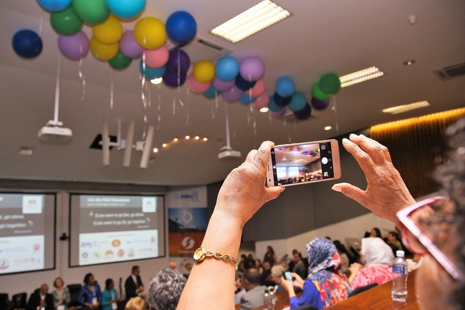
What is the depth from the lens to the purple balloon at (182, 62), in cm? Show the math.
Opposite edges: (177, 48), (177, 73)
Actual span across the view ≈ 26.3 cm
Apparent span = 73 - 48 = 25 px
Focal length ≈ 360 px
Distance from the camera = focal length * actual span / apparent span = 360 * 26.3 / 25 = 378.7 cm
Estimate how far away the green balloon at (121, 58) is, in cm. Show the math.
Opposite edges: (125, 56), (113, 68)
Actual span across the view ≈ 18.4 cm
Apparent span = sqrt((125 - 113)^2 + (68 - 56)^2) = 17 px
Distance from the camera = focal length * actual span / apparent span = 360 * 18.4 / 17 = 389.6 cm
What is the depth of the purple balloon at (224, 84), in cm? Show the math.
Opposite edges: (211, 83), (234, 83)
Actual span across the view ≈ 27.5 cm
Apparent span = 234 - 211 = 23 px
Distance from the camera = focal length * actual span / apparent span = 360 * 27.5 / 23 = 430.4 cm
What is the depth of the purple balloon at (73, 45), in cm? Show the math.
Opposite edges: (57, 44), (89, 44)
Actual span across the view ≈ 29.8 cm
Apparent span = 89 - 57 = 32 px
Distance from the camera = focal length * actual span / apparent span = 360 * 29.8 / 32 = 335.2 cm
